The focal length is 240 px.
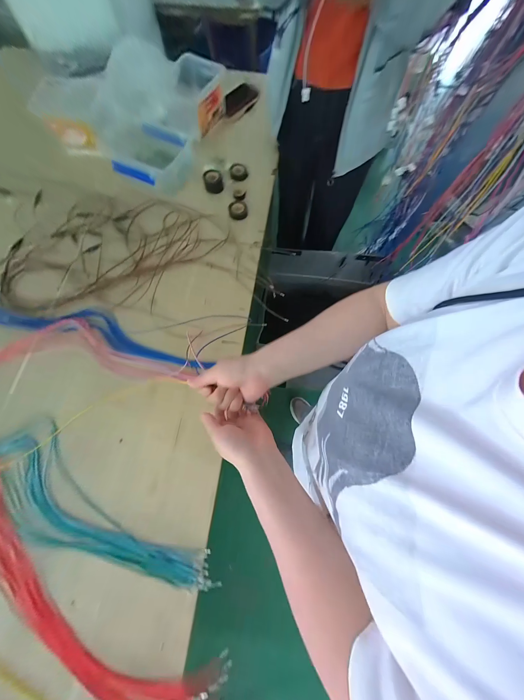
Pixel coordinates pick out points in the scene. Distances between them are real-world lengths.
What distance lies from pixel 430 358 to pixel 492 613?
0.15 meters

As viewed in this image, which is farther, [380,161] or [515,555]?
[380,161]

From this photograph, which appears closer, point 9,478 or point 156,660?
point 156,660

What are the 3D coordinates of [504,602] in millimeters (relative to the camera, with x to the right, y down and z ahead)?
(105, 110, 103)

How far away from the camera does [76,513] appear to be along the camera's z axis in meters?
0.50

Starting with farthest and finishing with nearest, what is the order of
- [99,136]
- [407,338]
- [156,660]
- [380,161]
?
[380,161] → [99,136] → [156,660] → [407,338]

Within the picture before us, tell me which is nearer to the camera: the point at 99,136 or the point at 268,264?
the point at 99,136

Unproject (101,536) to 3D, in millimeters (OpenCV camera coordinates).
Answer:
(-327, 379, 481)

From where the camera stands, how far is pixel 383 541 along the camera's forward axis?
0.15 m

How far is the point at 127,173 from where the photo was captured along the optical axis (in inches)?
27.61

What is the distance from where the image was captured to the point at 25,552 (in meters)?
0.48

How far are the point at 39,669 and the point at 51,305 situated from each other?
0.74 m

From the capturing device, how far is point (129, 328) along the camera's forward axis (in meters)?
0.61

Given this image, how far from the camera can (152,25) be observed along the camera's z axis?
42.61 inches

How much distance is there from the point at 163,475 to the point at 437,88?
1093 millimetres

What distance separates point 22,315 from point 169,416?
45.6cm

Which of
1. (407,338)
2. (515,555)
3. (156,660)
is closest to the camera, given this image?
(515,555)

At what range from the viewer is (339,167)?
2.839ft

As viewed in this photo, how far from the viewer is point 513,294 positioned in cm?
16.3

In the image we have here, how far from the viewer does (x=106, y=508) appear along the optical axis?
1.632 ft

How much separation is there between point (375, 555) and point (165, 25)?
221.2 centimetres

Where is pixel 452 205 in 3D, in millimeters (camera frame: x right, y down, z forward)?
(558, -423, 693)

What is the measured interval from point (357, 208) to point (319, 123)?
2.085 feet
